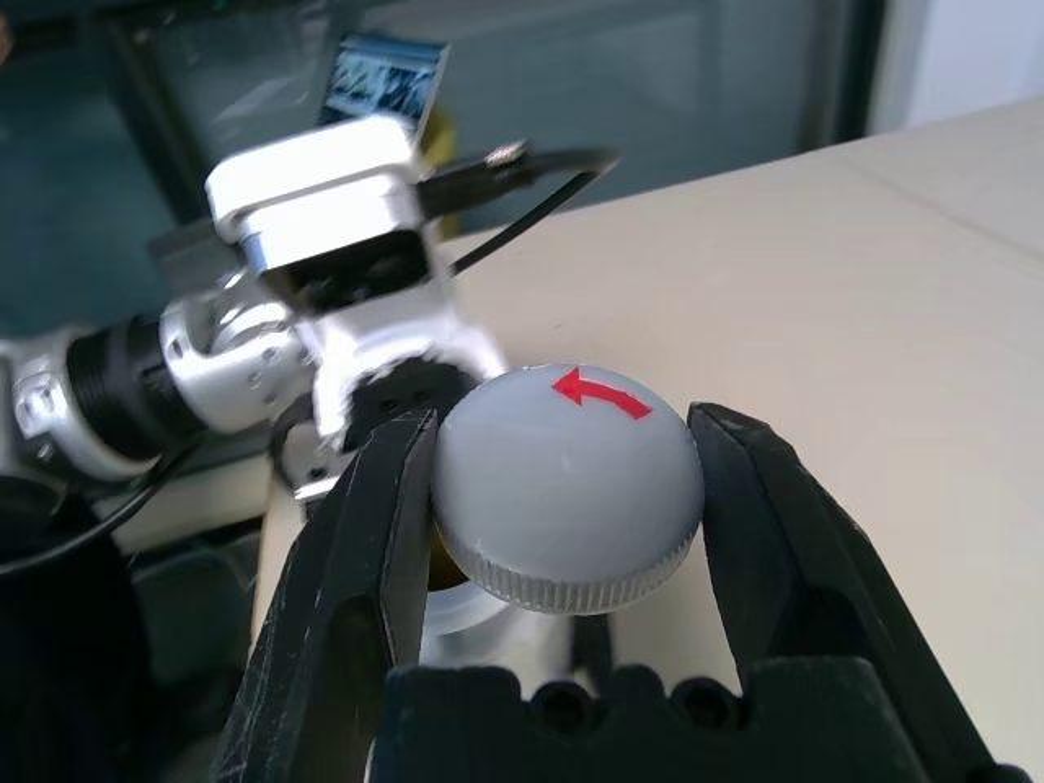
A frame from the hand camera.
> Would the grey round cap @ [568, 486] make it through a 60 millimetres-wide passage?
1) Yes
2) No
1
